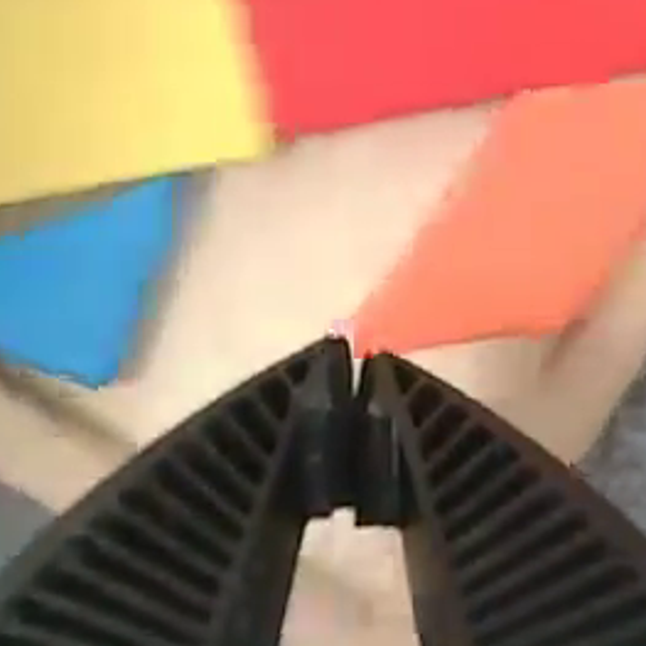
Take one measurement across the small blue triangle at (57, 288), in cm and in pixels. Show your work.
Actual span ≈ 2.7 cm
Endpoints: (29, 224), (100, 383)
Span in the image = sqrt((100 - 29)^2 + (383 - 224)^2) = 174 px
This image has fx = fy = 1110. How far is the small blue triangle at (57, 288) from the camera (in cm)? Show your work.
Distance from the camera = focal length * actual span / span in the image = 1110 * 2.7 / 174 = 17.2 cm
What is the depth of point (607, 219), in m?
0.172
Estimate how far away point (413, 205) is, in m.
0.173
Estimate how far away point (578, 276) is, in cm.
17.2
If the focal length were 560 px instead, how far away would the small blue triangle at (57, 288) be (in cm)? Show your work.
Distance from the camera = focal length * actual span / span in the image = 560 * 2.7 / 174 = 8.7 cm
